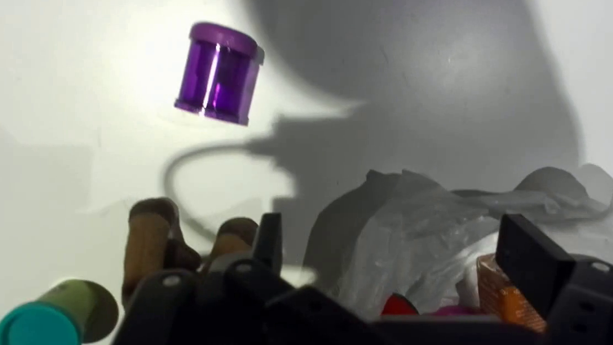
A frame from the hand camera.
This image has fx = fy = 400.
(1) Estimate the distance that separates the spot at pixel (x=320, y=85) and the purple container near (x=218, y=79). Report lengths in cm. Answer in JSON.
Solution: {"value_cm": 8.3}
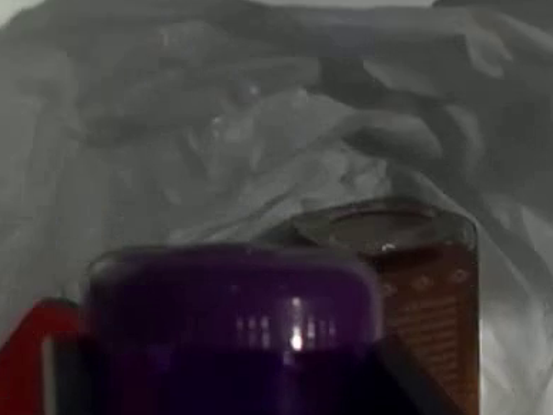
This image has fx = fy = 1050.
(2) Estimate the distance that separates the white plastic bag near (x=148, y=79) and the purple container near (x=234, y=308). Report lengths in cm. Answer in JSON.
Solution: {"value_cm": 13.4}
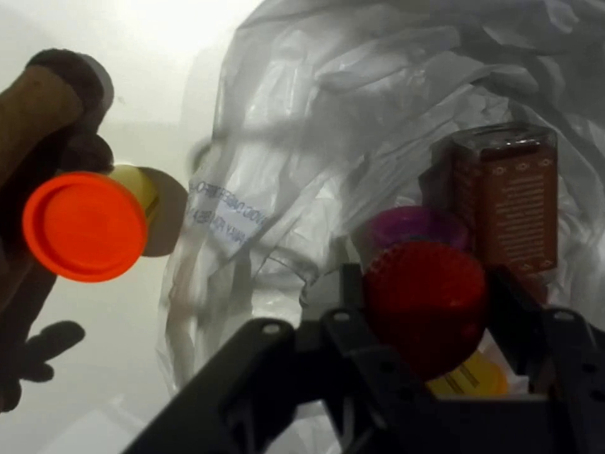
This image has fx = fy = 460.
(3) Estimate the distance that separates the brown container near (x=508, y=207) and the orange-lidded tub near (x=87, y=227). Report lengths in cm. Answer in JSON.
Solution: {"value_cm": 20.1}
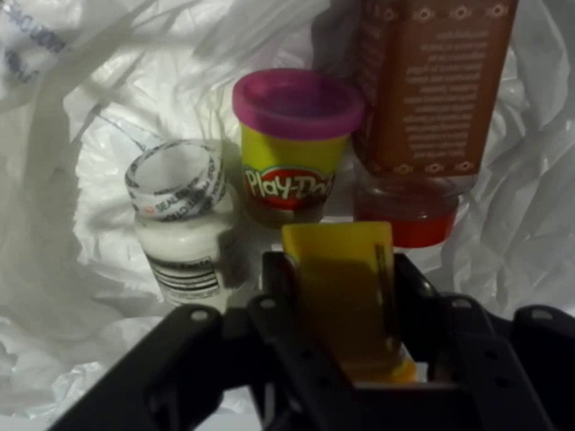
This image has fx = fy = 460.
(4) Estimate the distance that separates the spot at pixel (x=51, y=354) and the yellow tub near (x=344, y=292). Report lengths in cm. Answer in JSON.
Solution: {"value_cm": 12.2}
